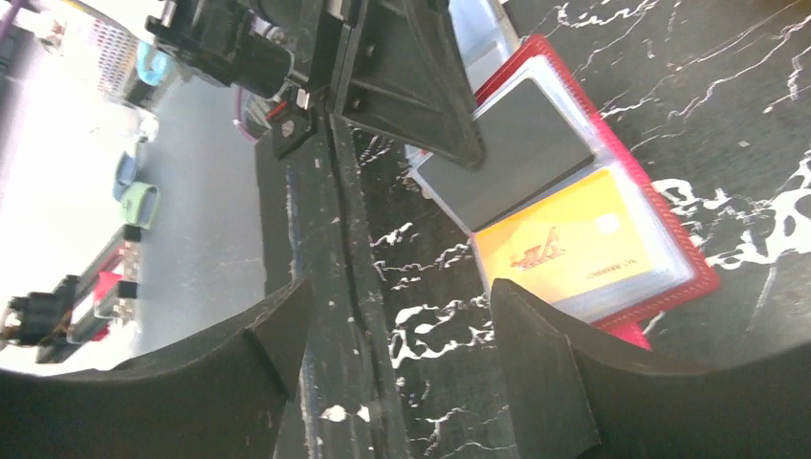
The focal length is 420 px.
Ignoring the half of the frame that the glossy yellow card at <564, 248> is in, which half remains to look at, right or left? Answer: Left.
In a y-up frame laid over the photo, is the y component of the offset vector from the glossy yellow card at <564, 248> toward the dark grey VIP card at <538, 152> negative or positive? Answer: Positive.
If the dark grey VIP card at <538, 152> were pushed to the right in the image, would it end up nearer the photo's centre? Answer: No.
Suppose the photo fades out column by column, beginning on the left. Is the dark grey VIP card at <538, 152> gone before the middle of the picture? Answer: No.
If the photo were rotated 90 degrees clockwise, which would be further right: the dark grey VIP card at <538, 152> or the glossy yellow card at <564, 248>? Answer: The dark grey VIP card.
